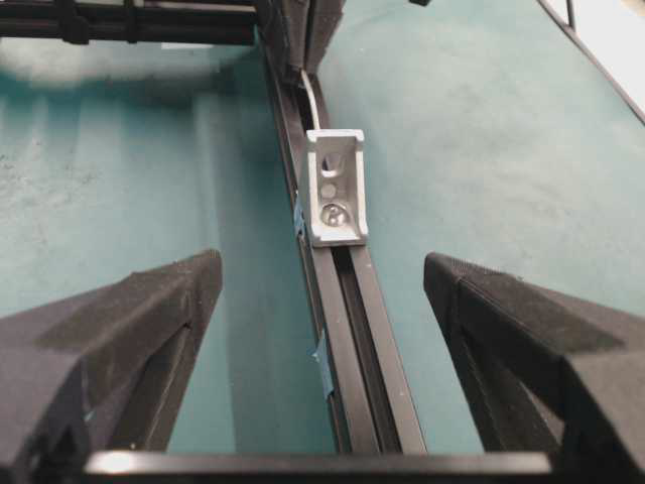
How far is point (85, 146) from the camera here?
0.291 m

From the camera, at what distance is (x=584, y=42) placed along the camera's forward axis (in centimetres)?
41.8

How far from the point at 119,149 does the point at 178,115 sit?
0.038 m

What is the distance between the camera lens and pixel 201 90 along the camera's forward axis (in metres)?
0.333

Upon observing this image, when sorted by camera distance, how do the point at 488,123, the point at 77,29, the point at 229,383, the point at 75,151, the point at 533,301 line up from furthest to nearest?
the point at 488,123 → the point at 77,29 → the point at 75,151 → the point at 229,383 → the point at 533,301

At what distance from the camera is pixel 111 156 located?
288mm

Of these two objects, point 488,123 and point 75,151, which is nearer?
point 75,151

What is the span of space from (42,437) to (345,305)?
121 mm

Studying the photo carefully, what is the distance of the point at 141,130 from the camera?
30.4cm

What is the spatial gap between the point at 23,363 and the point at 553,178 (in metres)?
0.273

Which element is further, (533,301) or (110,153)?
(110,153)

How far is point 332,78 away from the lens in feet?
1.160

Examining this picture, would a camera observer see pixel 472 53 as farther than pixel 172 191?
Yes

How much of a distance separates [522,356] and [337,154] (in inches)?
4.88

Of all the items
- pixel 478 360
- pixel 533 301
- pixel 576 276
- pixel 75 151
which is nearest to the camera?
pixel 533 301

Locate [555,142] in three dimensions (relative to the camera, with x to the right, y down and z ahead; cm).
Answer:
(12.7, -4.9, 33.1)

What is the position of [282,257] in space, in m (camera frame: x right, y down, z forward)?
(-0.011, 0.008, 0.255)

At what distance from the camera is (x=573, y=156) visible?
12.75 inches

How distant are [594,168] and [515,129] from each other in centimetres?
4.4

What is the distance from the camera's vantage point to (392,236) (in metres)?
0.270

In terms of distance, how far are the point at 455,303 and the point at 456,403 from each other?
0.086 m

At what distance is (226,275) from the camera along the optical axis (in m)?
0.245

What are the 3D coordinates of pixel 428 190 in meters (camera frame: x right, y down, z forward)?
(0.054, -0.022, 0.294)
